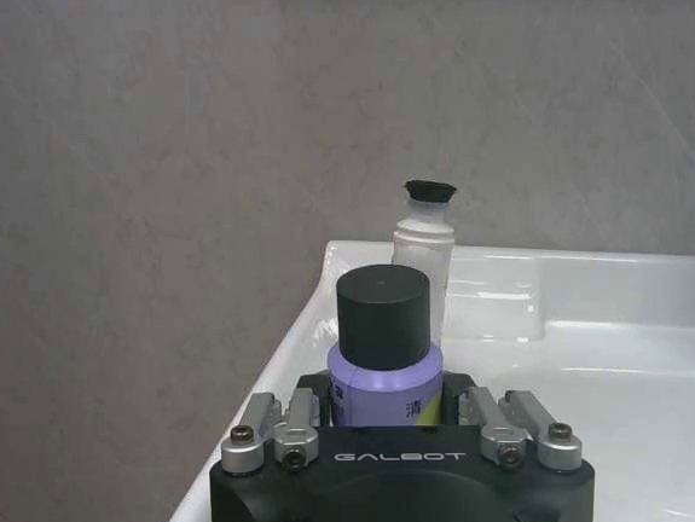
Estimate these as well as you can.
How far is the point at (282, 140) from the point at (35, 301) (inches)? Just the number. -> 14.1
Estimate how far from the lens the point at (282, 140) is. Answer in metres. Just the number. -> 0.490
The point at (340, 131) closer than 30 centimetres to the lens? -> No
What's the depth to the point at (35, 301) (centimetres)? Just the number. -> 56.7
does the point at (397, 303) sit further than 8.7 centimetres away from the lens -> Yes
